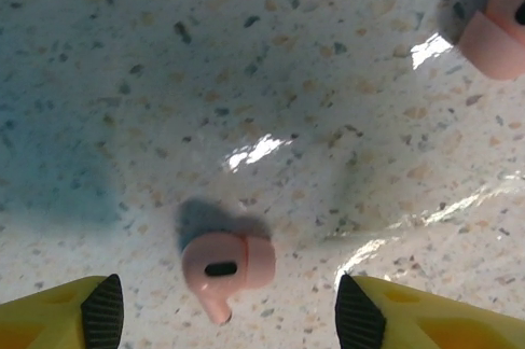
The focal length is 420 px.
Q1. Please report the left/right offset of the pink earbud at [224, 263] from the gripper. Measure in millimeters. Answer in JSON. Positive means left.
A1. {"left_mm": 1}

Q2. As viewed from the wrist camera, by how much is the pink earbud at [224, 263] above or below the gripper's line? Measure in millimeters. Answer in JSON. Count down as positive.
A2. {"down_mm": -6}

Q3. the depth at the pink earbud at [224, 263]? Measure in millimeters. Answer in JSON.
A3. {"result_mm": 94}

